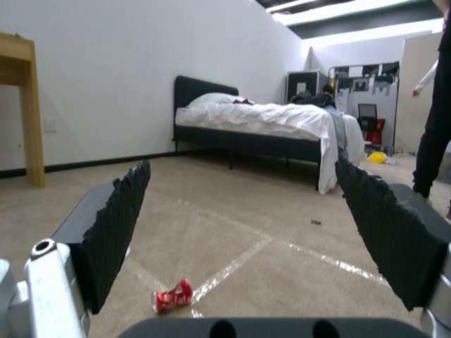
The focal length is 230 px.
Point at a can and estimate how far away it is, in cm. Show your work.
Location: (173, 296)
Endpoints: (153, 302), (192, 289)
Span in the image = sqrt((192 - 153)^2 + (302 - 289)^2) = 41 px
Actual span: about 12.0 cm
Distance = focal length * actual span / span in the image = 230 * 12.0 / 41 = 67.3 cm
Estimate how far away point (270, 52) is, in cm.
504.4
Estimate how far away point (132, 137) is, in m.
2.684
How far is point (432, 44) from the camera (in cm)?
433.7
